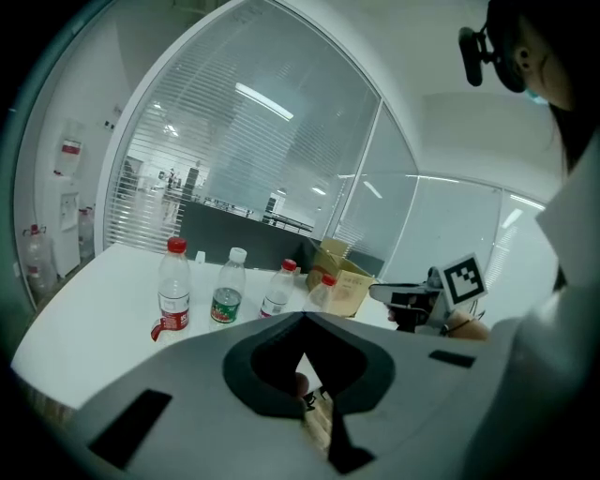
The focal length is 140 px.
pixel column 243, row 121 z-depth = 19.8in
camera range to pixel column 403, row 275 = 61.3in
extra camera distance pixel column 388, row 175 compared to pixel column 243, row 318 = 31.7in
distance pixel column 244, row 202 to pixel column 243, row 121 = 15.2in
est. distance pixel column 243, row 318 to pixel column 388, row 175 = 61.4in
